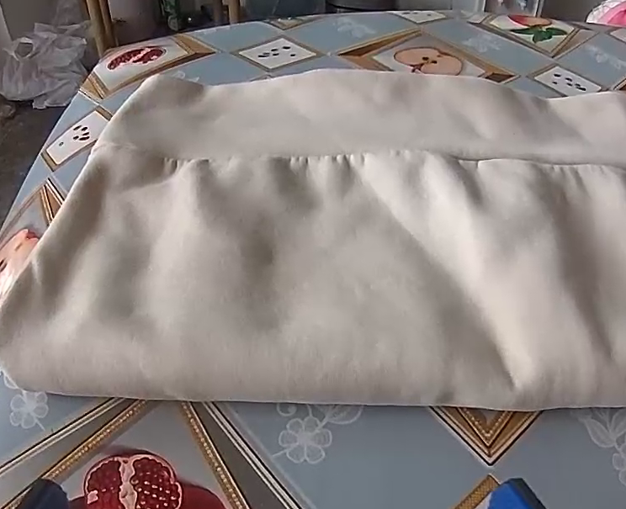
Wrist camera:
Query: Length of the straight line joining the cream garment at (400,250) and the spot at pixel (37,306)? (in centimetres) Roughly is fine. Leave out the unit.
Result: 19
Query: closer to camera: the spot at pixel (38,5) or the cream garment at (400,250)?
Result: cream garment at (400,250)
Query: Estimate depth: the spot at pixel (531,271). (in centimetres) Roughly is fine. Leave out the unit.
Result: 27
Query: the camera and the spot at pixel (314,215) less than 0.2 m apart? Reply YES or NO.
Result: NO.
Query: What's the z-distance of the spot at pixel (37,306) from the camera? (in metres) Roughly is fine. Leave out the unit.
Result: 0.23
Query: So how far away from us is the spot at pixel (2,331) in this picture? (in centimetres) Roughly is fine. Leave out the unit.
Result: 22
